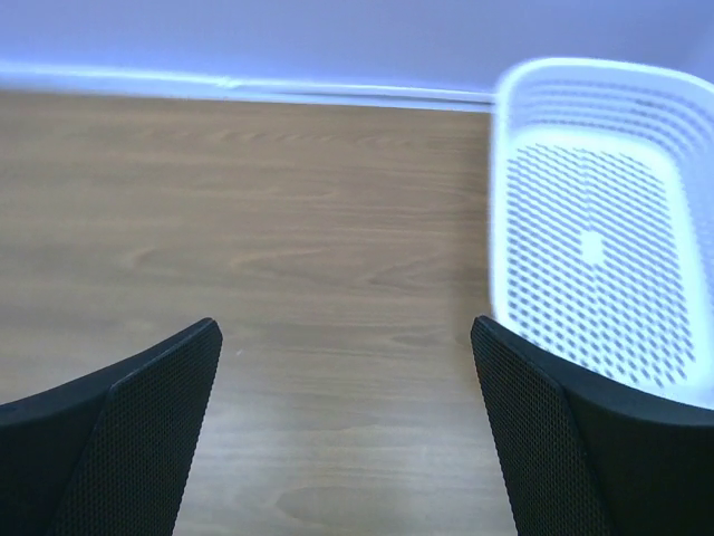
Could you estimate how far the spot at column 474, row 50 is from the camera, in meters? roughly 0.524m
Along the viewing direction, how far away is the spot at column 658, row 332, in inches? roughly 15.9in
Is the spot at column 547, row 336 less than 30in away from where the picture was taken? yes
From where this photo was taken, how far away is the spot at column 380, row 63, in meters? roughly 0.548m
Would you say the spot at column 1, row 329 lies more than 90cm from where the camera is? no
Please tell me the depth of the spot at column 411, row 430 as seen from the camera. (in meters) roughly 0.373m
